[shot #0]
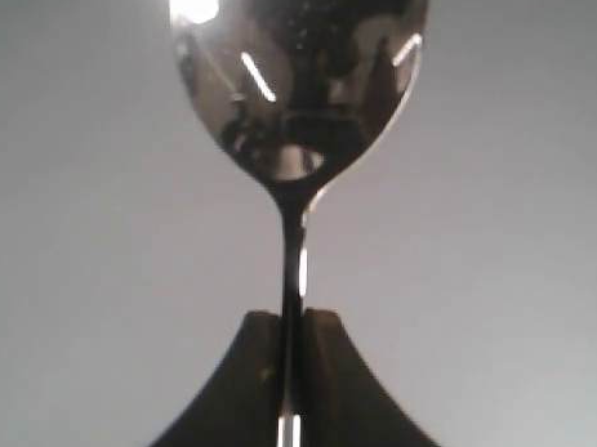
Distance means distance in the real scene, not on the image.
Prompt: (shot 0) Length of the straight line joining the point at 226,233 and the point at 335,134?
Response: 20.6 inches

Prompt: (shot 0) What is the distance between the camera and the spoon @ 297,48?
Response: 4.3 inches

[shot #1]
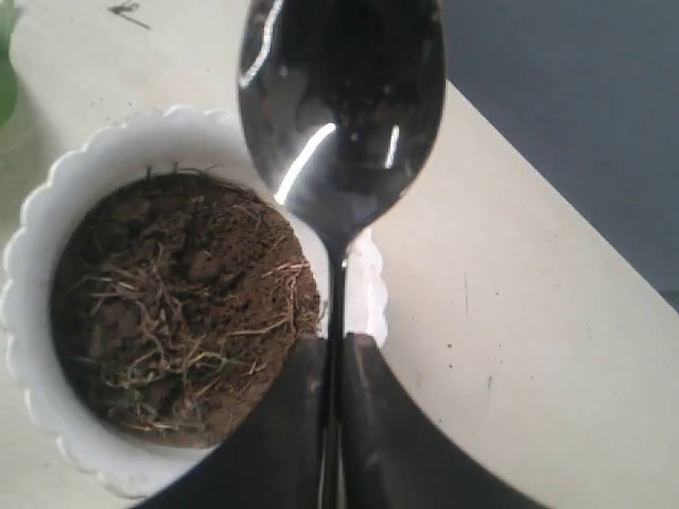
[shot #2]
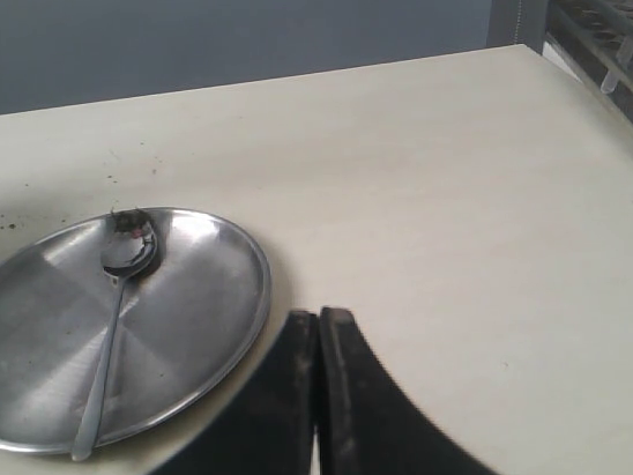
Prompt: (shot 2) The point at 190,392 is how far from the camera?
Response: 12.3 inches

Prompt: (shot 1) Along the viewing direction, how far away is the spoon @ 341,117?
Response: 4.3 inches

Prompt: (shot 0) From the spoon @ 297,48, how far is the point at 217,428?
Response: 2.5 inches

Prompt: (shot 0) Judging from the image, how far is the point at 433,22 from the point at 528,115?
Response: 5.1 inches

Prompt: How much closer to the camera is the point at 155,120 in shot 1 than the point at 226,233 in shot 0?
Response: 18.2 inches

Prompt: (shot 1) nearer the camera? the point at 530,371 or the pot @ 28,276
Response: The pot @ 28,276

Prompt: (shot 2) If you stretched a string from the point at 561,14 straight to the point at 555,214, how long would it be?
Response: 12.0 inches

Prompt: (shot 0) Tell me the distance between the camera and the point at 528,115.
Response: 24.4 inches

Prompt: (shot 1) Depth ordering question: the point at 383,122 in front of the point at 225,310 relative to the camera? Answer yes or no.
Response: Yes

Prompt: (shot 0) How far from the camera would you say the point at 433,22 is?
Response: 24.0 inches

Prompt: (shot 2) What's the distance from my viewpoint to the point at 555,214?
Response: 16.9 inches

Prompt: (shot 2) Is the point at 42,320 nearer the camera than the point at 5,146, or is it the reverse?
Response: The point at 42,320

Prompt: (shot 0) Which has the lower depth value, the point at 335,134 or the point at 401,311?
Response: The point at 335,134

